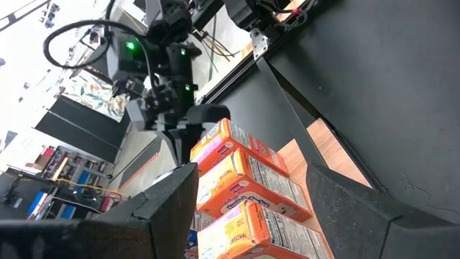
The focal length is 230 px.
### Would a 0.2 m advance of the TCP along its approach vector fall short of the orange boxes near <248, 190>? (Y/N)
N.

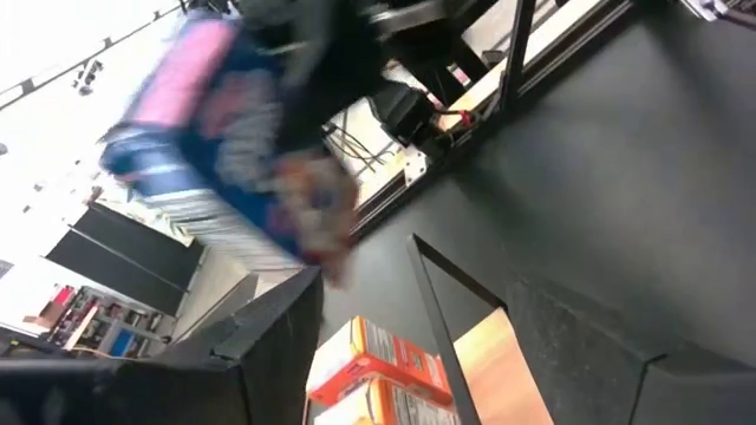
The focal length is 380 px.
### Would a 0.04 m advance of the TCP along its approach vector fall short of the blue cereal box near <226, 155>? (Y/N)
Y.

